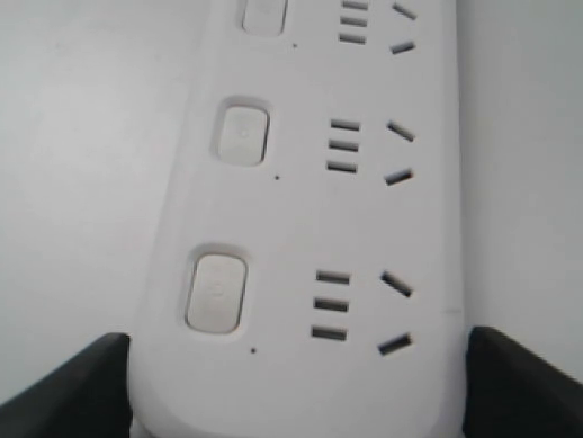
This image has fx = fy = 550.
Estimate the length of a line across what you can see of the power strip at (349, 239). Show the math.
Physical size ≈ 6.8 cm
Opposite edges: (158, 239), (459, 239)
Size in pixels = 459 − 158 = 301 px
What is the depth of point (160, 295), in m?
0.115
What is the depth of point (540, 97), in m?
0.187
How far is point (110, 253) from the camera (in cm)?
15.1
